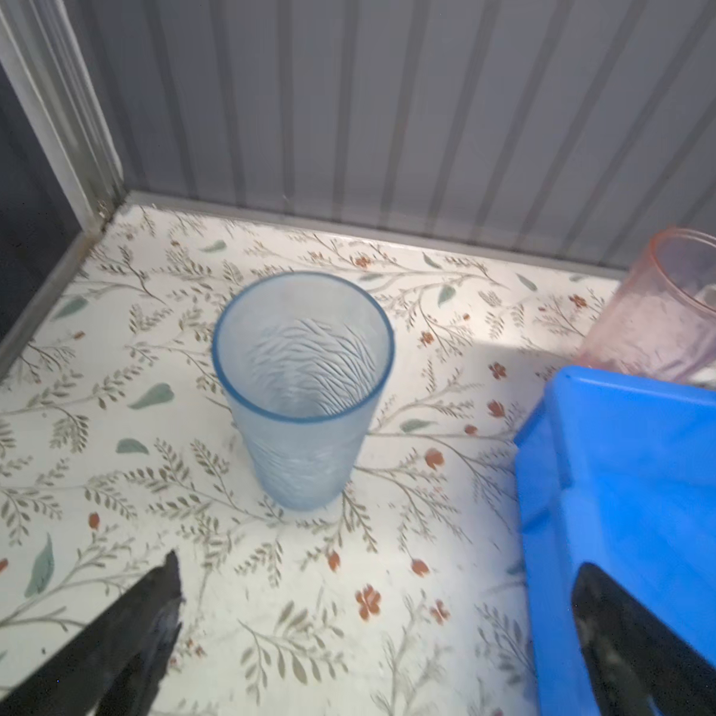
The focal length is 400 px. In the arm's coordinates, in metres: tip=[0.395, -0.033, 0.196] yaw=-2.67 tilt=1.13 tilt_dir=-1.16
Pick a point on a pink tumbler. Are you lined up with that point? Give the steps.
Pink tumbler: pixel (679, 309)
Spot straight below the gripper: (326, 651)
Gap right in the image ~ 0.206 m
Gap up in the image ~ 0.160 m
Image right, in the arm's axes = (cos(yaw), sin(yaw)) = (cos(-2.67), sin(-2.67)) = (-0.891, -0.454)
Image up, in the arm's axes = (-sin(yaw), cos(yaw)) = (0.454, -0.891)
Move = gap right * image right + gap up * image up = 0.206 * (-0.891, -0.454) + 0.160 * (0.454, -0.891) = (-0.111, -0.236) m
Goal = tip + move = (0.395, -0.033) + (-0.111, -0.236) = (0.284, -0.269) m
Distance to move = sqrt((-0.111)**2 + (-0.236)**2) = 0.261 m
Lined up (within 0.02 m)? 0.261 >= 0.02, so no
